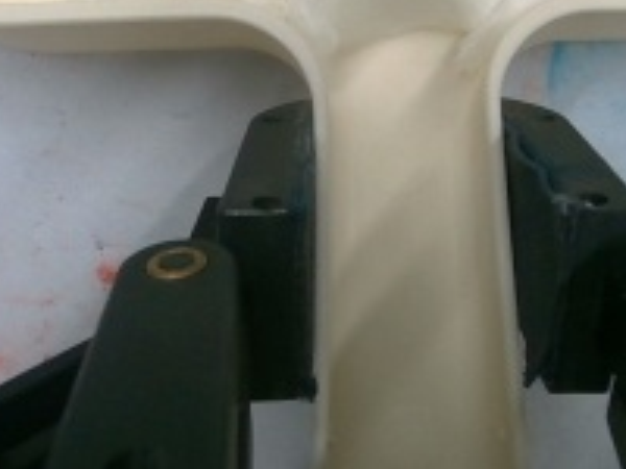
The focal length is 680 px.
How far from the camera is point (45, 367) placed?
0.232 feet

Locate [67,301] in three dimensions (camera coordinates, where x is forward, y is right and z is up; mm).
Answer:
(112, -39, -11)

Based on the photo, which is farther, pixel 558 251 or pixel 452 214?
pixel 452 214

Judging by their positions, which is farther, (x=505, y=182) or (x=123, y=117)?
(x=123, y=117)

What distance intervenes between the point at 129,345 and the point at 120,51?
63 millimetres

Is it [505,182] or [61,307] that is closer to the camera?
[505,182]

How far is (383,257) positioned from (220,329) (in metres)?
0.041

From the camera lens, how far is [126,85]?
115mm

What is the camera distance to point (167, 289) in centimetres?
7.0

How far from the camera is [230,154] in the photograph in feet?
0.368

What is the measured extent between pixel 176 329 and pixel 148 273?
0.033ft

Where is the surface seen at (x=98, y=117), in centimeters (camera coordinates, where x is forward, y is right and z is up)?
(11.5, -3.5, 2.0)

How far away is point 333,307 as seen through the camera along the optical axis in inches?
3.94

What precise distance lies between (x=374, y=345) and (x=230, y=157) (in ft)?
0.127

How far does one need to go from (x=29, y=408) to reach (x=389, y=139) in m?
0.060

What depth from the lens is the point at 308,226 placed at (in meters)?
0.078

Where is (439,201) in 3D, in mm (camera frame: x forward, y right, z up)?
(100, 19, 5)

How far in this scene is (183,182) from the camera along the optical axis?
0.113m

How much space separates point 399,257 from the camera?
0.100 m

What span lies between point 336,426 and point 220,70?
0.191 feet

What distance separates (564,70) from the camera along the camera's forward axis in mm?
104
